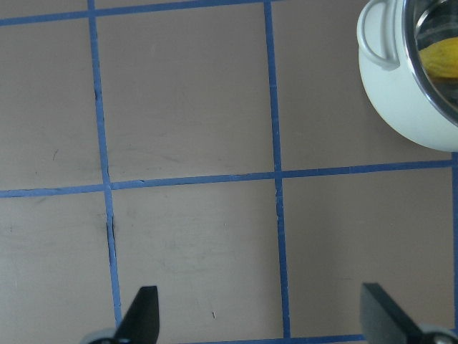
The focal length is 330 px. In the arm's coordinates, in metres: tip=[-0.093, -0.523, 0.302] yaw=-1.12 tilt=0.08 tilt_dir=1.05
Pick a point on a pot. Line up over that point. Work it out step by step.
Pot: pixel (417, 103)
Spot straight below the gripper: (249, 205)
Error right in the image: about 0.167 m
Error up in the image: about 0.118 m
Image right, in the arm's axes = (cos(yaw), sin(yaw)) = (cos(-1.12), sin(-1.12)) = (0.436, -0.900)
Image up, in the arm's axes = (-sin(yaw), cos(yaw)) = (0.900, 0.436)
Move = error right * image right + error up * image up = 0.167 * (0.436, -0.900) + 0.118 * (0.900, 0.436) = (0.179, -0.099) m
Target = tip + move = (-0.093, -0.523) + (0.179, -0.099) = (0.086, -0.622) m
Length of the move = sqrt(0.179^2 + (-0.099)^2) = 0.205 m
Lined up already (within 0.02 m)? 0.205 >= 0.02, so no
